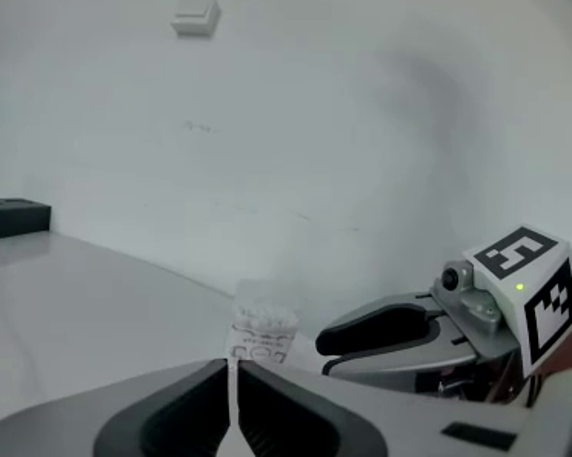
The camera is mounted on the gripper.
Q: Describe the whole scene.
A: A dark-fingered gripper is over a pale tabletop beside a plain white wall, with a small white item bearing dark print just beyond its fingers. On the right is another gripper with a white block carrying black-and-white square markers. A dark object sits at the left edge, and a white fitting is on the wall above.
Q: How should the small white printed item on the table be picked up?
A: Gently, with a light squeeze.
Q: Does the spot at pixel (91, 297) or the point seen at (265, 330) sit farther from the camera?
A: Comparing how far the spot at pixel (91, 297) and the point seen at (265, 330) are from the camera, the farther is the spot at pixel (91, 297).
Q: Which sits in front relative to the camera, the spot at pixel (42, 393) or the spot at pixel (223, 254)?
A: Comparing how far the spot at pixel (42, 393) and the spot at pixel (223, 254) are from the camera, the nearer is the spot at pixel (42, 393).
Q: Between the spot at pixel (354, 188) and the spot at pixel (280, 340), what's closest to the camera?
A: Comparing how far the spot at pixel (354, 188) and the spot at pixel (280, 340) are from the camera, the nearer is the spot at pixel (280, 340).
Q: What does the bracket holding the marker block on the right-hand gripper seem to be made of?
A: It seems to be made of grey metal or plastic.
